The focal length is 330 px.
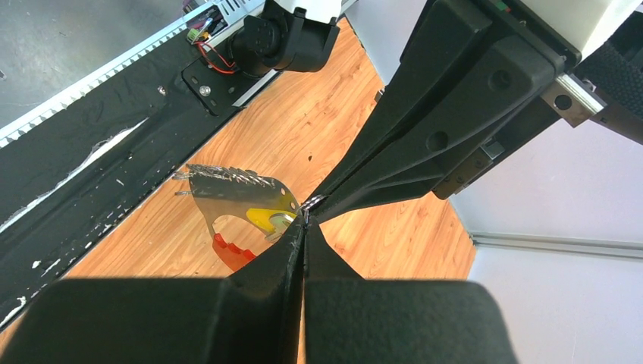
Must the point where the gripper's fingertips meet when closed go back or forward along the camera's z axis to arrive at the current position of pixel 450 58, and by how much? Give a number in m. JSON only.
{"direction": "back", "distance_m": 0.024}

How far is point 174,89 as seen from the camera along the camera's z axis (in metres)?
0.396

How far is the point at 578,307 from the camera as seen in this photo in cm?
69.1

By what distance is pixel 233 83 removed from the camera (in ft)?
1.459

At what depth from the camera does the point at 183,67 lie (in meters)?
0.404

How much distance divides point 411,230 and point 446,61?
0.621 metres

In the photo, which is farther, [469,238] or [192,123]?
[469,238]

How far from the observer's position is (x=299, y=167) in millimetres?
520

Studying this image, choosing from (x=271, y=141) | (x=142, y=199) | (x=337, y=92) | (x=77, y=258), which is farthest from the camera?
(x=337, y=92)

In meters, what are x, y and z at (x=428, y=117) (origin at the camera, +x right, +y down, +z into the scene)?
(0.047, -0.026, 0.137)

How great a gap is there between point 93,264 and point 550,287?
0.891m

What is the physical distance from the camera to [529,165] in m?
0.700

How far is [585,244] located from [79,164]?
0.984m

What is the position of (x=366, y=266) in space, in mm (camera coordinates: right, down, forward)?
(90, 162, 611)

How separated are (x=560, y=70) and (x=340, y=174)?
0.095 metres

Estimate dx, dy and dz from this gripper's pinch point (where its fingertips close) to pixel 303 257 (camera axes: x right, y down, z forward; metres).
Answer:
(0.001, 0.004, -0.049)

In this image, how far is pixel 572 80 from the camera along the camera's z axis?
0.388 feet

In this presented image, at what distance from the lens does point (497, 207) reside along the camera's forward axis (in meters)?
0.833

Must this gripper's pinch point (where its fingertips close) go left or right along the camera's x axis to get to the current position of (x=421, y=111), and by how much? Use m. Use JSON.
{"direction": "right", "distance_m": 0.052}

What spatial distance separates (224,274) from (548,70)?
0.410m

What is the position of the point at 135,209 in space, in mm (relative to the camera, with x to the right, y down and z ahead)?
(-206, 33, 366)

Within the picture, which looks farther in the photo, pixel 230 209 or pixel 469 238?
pixel 469 238

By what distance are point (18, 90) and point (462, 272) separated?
91.7 cm

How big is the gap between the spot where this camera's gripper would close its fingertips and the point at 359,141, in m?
0.047

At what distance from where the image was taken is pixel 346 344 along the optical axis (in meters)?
0.029

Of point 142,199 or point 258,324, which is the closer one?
point 258,324

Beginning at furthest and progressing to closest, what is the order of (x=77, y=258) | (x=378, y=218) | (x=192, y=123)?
(x=378, y=218), (x=192, y=123), (x=77, y=258)
